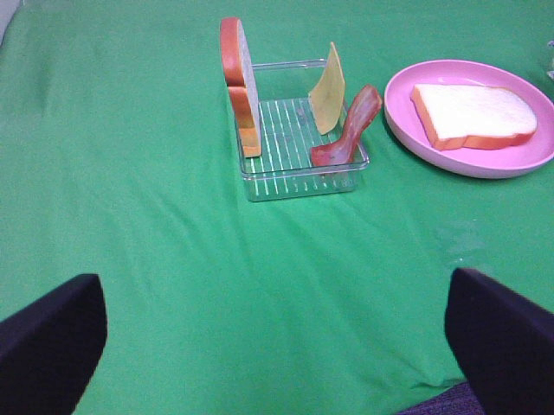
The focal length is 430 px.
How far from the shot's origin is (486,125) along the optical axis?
505mm

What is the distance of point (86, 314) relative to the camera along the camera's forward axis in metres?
0.109

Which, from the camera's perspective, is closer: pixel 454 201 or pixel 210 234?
pixel 210 234

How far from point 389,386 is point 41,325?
319 mm

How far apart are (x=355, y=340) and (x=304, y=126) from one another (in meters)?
0.275

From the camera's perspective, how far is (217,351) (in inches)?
14.19

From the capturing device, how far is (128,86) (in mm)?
593

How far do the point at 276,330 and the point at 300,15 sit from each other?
54.5cm

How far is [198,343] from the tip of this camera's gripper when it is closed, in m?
0.271

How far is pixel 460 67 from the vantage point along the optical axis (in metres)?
0.591

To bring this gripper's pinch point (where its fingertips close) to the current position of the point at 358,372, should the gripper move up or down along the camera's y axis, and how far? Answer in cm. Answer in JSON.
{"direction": "down", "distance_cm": 11.8}

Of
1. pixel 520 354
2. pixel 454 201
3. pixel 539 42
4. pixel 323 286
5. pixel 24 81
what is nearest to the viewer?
pixel 520 354

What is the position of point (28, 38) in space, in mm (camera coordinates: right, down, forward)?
(-381, -232, 666)

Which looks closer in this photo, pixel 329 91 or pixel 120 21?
pixel 329 91

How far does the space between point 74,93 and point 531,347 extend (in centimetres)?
61.1

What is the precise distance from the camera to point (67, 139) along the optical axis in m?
0.523

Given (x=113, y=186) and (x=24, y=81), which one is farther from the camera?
(x=24, y=81)

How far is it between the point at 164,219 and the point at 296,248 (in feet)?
0.466

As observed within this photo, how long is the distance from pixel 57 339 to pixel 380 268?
35.4 centimetres

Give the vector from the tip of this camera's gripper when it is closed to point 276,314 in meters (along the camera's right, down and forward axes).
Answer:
(0.001, 0.081, 0.261)

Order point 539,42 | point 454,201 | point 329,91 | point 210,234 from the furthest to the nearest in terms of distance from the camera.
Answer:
point 539,42 → point 329,91 → point 454,201 → point 210,234

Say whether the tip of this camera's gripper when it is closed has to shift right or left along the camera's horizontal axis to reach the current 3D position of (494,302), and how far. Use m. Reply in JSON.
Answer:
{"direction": "right", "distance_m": 0.050}

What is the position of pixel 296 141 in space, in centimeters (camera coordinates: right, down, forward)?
(2.6, -5.8, 52.6)

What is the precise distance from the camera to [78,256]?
418mm

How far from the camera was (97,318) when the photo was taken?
11.4 cm

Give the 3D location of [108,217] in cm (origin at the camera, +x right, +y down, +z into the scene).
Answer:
(-17.4, 3.0, 44.8)

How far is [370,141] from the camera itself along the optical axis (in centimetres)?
53.0
